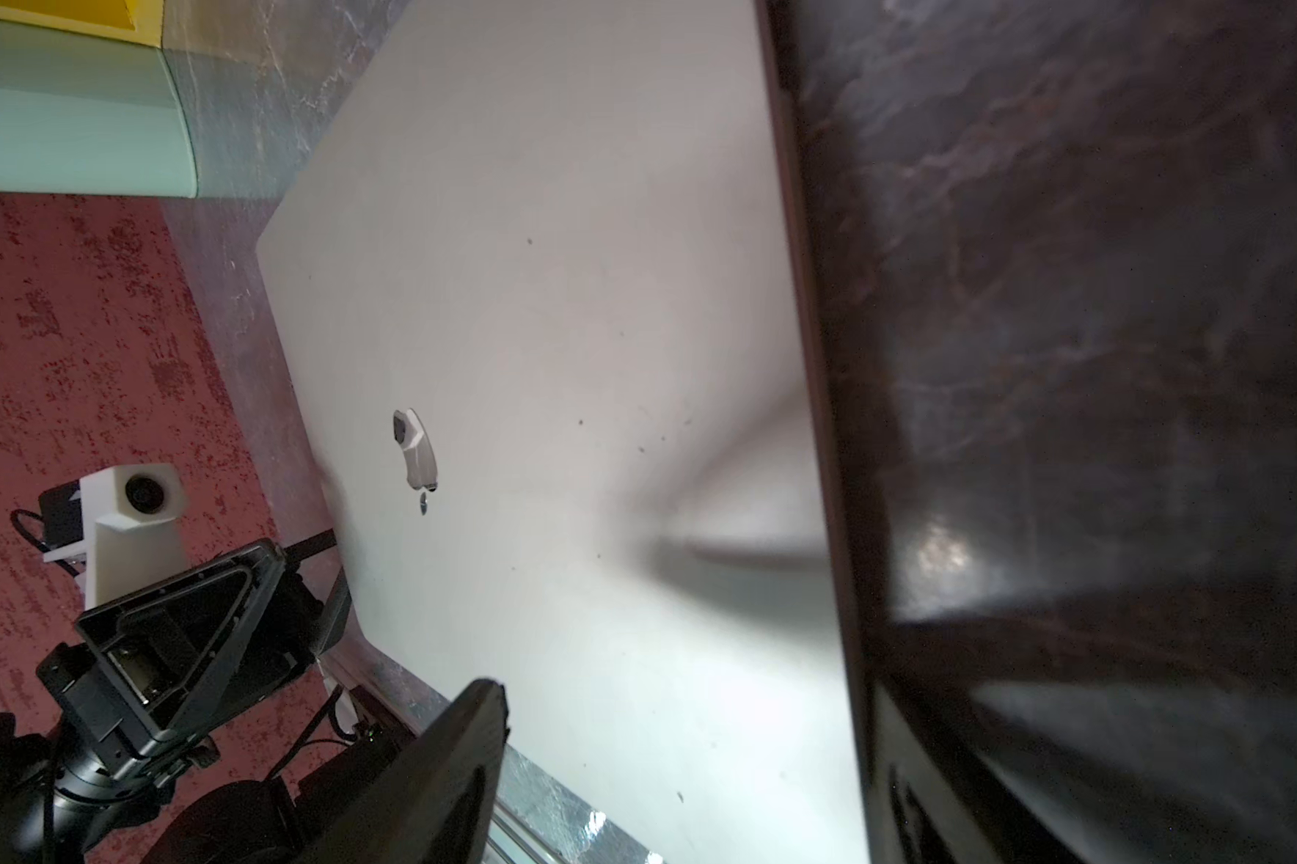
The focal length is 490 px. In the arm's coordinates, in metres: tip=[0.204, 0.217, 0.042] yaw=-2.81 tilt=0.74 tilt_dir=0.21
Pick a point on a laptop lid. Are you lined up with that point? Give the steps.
Laptop lid: at (561, 246)
Going straight down, the gripper lands at: (725, 659)
Offset right in the image ~ -0.044 m
Offset up in the image ~ 0.076 m
Image right, in the arm's axes = (cos(yaw), sin(yaw)) = (cos(-2.81), sin(-2.81)) = (-0.946, -0.326)
Image up, in the arm's axes = (-sin(yaw), cos(yaw)) = (0.326, -0.946)
Move = offset right * image right + offset up * image up = -0.044 * (-0.946, -0.326) + 0.076 * (0.326, -0.946) = (0.066, -0.058) m
Target = tip + move = (0.204, 0.217) + (0.066, -0.058) = (0.270, 0.159) m
Length of the move = sqrt(0.066**2 + (-0.058)**2) = 0.088 m
Lined up (within 0.02 m)? 0.088 >= 0.02, so no
